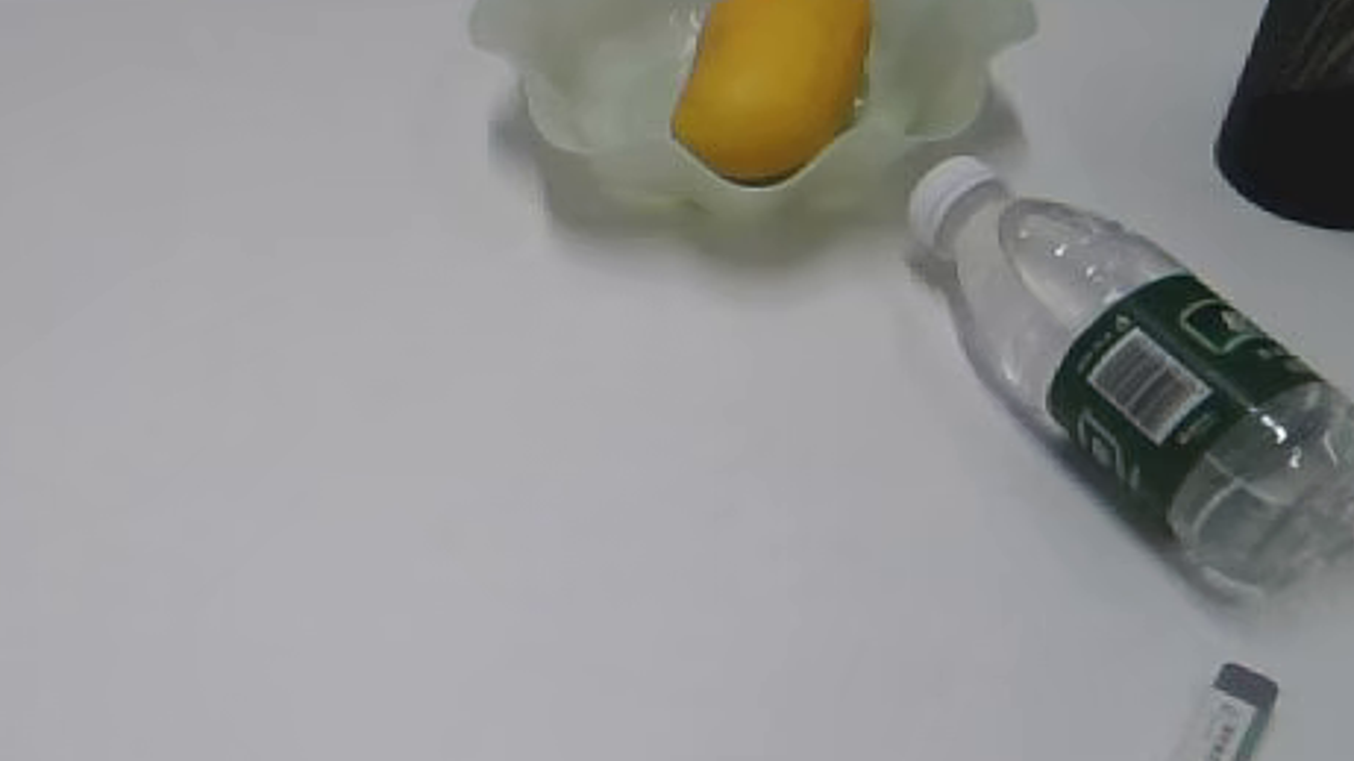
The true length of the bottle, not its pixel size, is 0.178 metres.
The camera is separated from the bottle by 0.404 metres.
